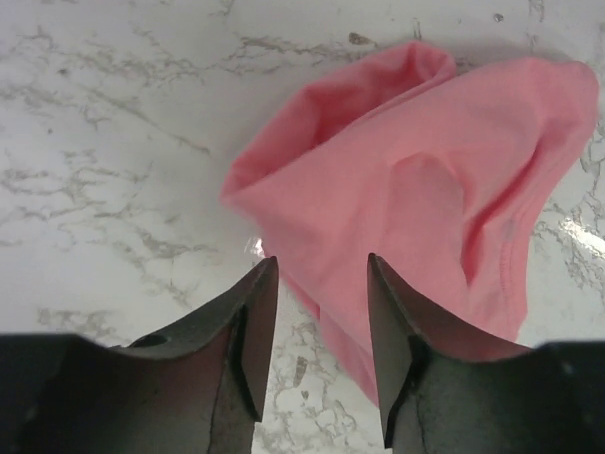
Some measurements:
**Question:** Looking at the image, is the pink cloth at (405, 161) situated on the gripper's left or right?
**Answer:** Pretty sure it's right.

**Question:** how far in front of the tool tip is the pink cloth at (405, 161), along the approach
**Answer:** It's 7.5 cm.

